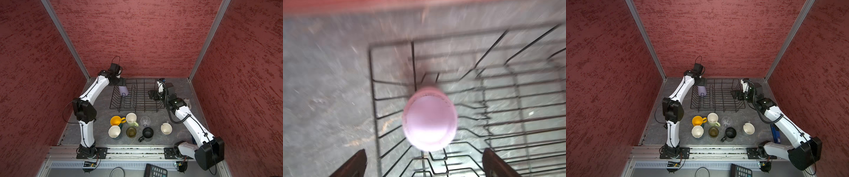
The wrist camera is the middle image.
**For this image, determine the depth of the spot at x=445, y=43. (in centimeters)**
Estimated at 29.5 cm.

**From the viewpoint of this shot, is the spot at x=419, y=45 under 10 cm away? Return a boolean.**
false

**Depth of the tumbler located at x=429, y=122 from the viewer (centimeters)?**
12.8 cm from the camera.

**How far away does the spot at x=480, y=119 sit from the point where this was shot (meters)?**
Looks like 0.281 m.

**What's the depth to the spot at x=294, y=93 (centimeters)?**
It's roughly 28.3 cm from the lens.

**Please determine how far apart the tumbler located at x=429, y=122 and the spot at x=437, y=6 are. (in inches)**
Straight line: 11.5 in.

